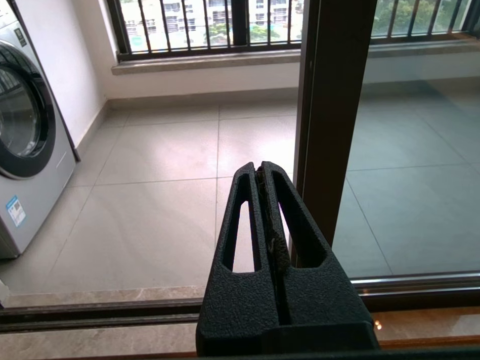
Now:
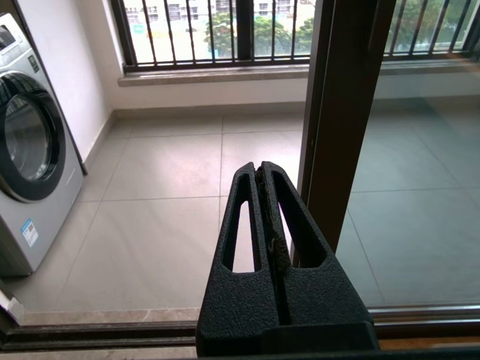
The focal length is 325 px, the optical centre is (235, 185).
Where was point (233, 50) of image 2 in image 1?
[229, 36]
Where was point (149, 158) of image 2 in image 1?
[144, 143]
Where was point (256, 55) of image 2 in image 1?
[252, 41]
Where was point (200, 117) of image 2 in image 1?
[195, 105]
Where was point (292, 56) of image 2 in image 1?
[289, 41]
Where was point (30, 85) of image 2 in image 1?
[14, 56]
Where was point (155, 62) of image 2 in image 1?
[149, 50]
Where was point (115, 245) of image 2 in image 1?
[107, 227]
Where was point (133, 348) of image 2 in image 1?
[124, 327]
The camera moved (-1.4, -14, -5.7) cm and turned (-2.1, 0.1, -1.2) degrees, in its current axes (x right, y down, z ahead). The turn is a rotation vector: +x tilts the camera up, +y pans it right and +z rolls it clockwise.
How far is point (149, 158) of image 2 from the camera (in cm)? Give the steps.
Same point in image 1: (144, 143)
Lens distortion: small
Corrected for the turn = (144, 143) rotated by (2.1, -0.1, 1.2) degrees = (144, 129)
Disparity in y = 129 - 158 = -29 px
Pixels from centre = 129 - 185 = -56 px
Depth = (focal length * move down - pixels from centre * move ahead) / disparity = (325 * (-14) - (-56) * (-5.7)) / (-29) = (-4550 - 319.2) / (-29) = -4869.2 / (-29) = 167.9 cm
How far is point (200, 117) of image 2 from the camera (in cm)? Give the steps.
Same point in image 1: (195, 105)
Lens distortion: small
Corrected for the turn = (195, 105) rotated by (2.1, -0.1, 1.2) degrees = (196, 91)
Disparity in y = 91 - 117 = -26 px
Pixels from centre = 91 - 185 = -94 px
Depth = (focal length * move down - pixels from centre * move ahead) / disparity = (325 * (-14) - (-94) * (-5.7)) / (-26) = (-4550 - 535.8) / (-26) = -5085.8 / (-26) = 195.6 cm
